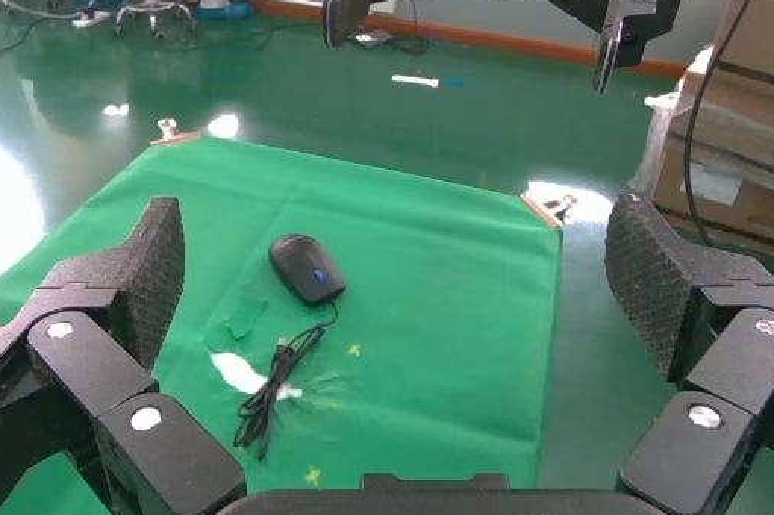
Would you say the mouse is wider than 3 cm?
Yes.
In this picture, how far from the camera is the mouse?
Approximately 72.3 cm.
